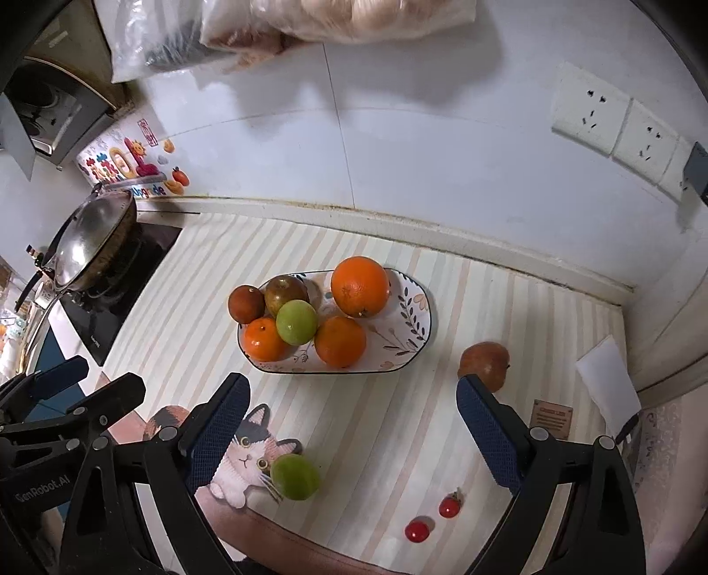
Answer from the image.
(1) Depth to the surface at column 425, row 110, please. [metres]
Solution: 0.256 m
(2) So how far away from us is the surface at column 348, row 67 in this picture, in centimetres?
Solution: 23.3 cm
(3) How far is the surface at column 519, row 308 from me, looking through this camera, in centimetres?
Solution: 36.6 cm
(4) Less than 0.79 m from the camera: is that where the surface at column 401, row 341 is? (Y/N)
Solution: Y
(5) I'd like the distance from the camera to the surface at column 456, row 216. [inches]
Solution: 15.1 in
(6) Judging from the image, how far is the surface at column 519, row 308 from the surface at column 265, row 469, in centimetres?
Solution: 43.4 cm
